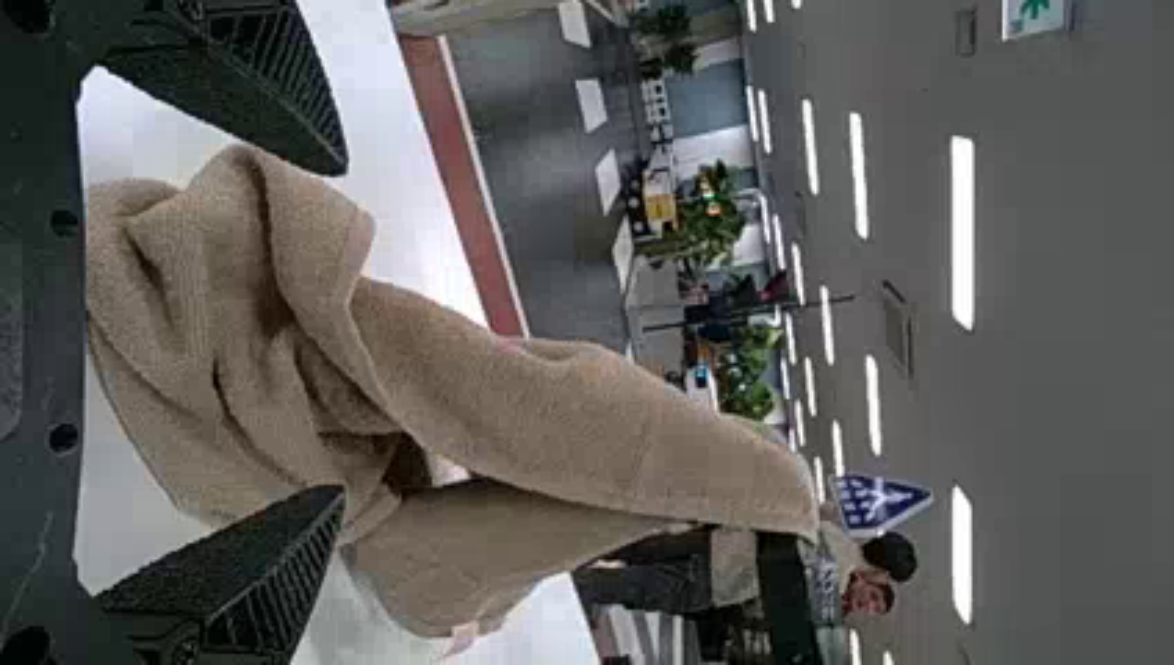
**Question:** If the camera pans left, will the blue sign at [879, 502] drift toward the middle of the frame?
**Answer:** no

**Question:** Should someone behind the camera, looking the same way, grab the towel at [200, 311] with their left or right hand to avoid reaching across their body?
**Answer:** left

